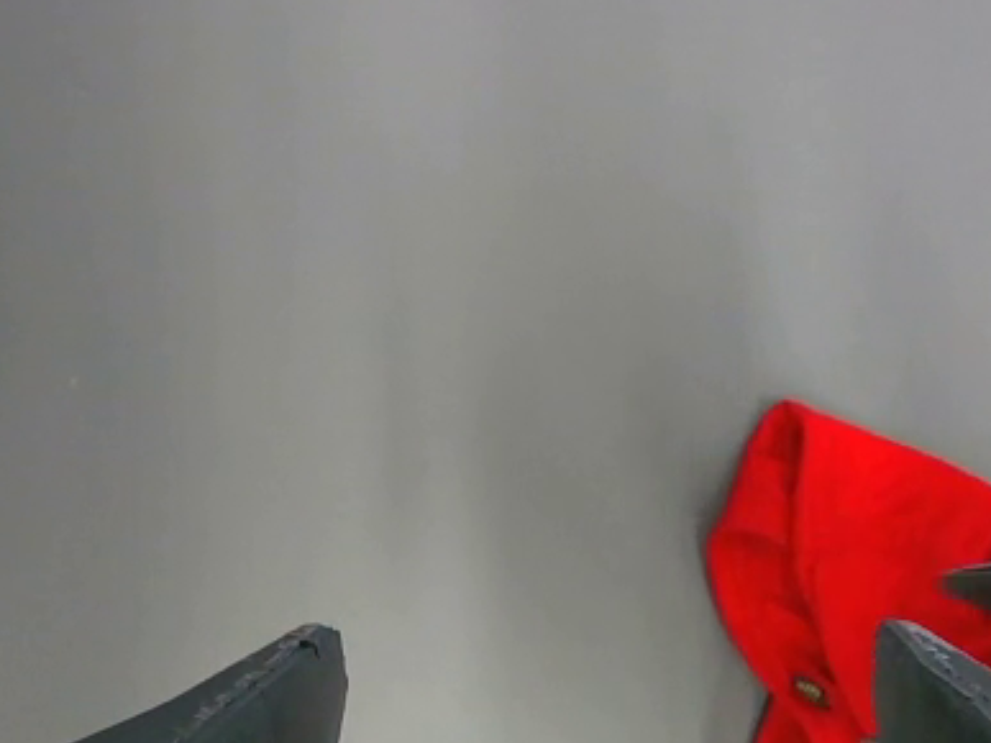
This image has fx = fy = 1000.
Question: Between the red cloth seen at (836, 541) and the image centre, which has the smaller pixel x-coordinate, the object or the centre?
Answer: the centre

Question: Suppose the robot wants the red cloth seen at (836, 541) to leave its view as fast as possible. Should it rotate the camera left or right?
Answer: left

